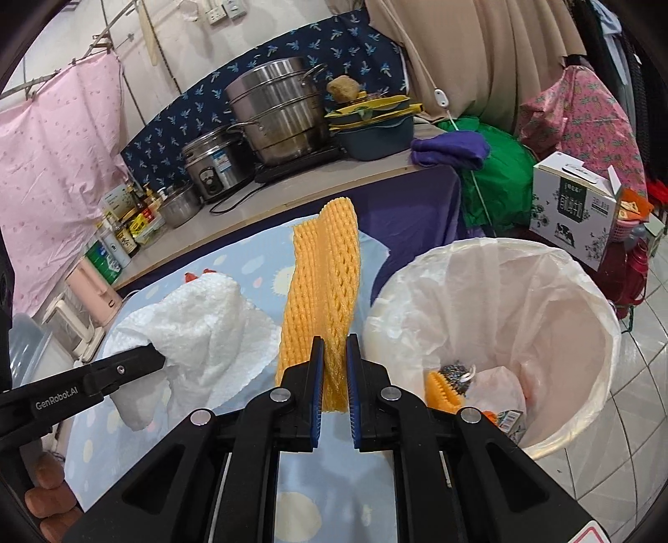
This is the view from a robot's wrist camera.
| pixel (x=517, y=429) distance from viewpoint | 237 mm |
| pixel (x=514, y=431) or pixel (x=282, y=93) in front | pixel (x=514, y=431) |
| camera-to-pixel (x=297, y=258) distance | 180 mm |
